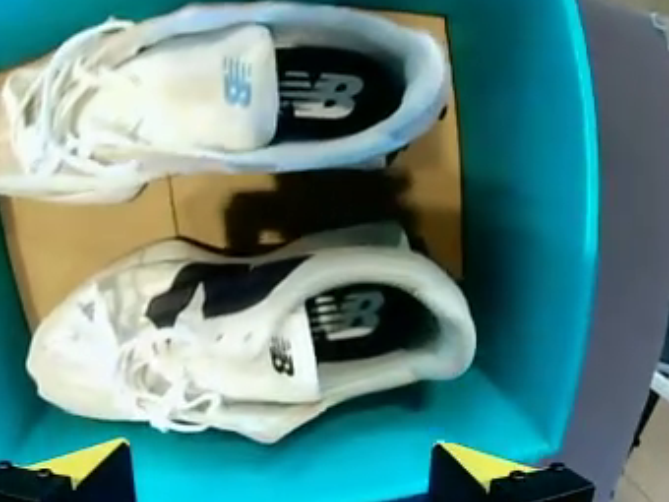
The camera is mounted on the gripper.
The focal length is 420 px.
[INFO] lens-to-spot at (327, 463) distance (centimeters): 21.2
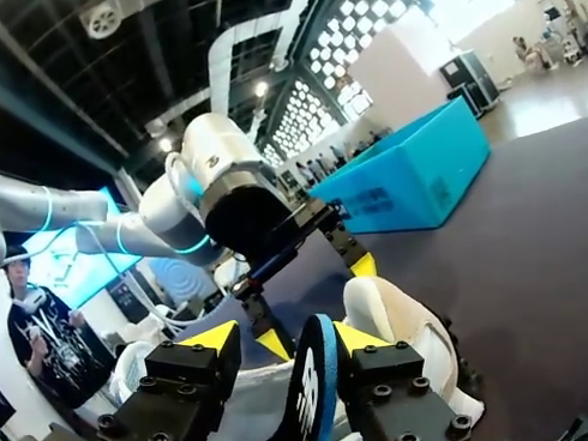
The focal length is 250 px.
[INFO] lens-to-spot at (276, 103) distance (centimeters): 770.1
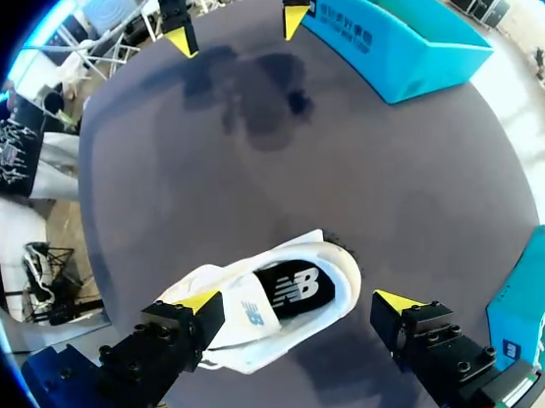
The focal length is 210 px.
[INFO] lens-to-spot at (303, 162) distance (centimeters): 27.0
